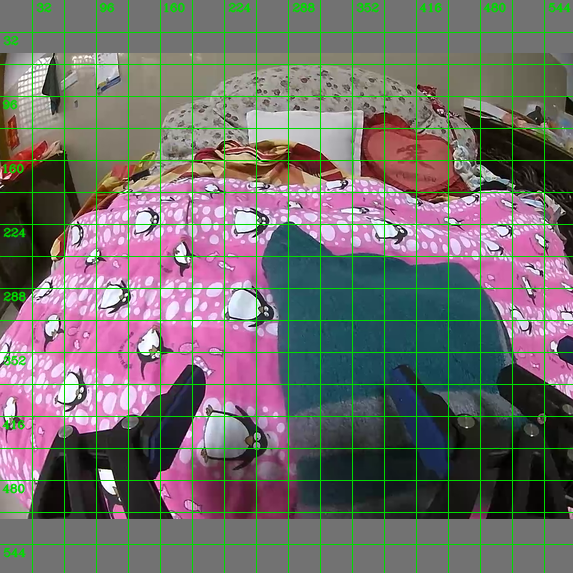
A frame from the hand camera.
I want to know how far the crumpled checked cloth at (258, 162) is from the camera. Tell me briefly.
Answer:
Looks like 691 mm.
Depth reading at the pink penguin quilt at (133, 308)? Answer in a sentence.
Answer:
The depth is 268 mm.
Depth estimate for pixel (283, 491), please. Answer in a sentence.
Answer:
I'd estimate 147 mm.
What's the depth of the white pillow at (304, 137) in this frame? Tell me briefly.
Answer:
743 mm.
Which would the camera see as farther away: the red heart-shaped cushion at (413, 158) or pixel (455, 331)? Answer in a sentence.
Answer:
The red heart-shaped cushion at (413, 158) is farther.
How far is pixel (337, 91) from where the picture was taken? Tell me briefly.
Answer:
Close to 737 mm.
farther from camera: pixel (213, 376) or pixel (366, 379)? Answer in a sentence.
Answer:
The more distant is pixel (213, 376).
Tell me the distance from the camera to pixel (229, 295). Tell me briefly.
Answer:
Maybe 273 mm.
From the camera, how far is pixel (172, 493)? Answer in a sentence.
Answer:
That's 128 mm.
